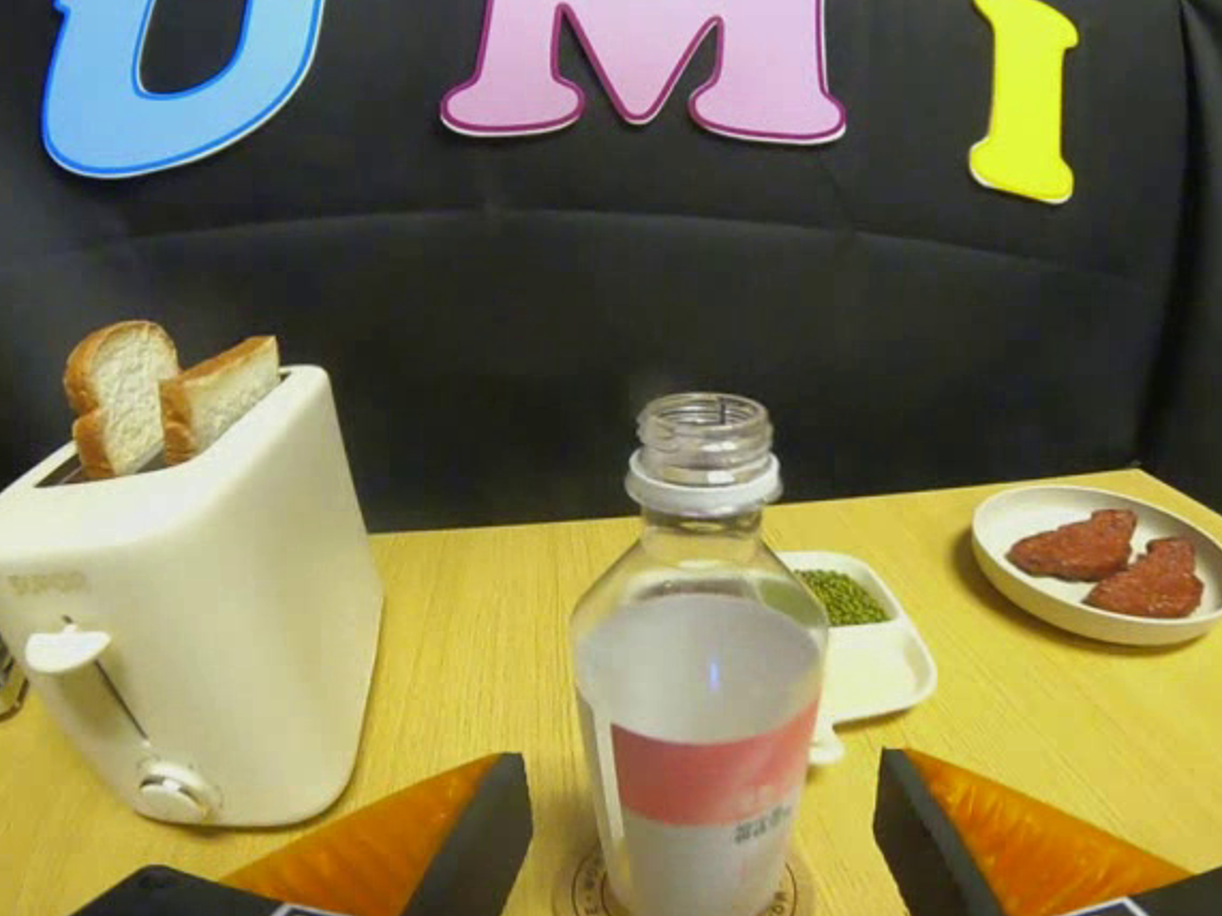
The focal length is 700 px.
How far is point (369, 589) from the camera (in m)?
0.355
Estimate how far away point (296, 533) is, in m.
0.249
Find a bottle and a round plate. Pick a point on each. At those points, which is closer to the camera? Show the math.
Bottle: at (703, 628), depth: about 13.6 cm
Round plate: at (1026, 510), depth: about 51.4 cm
Compare the depths: 13.6 < 51.4
Closer: bottle
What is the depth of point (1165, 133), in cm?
71.8
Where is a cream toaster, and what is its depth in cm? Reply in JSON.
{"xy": [178, 585], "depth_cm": 16.4}
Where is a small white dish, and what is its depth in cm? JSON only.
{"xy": [874, 666], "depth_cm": 34.2}
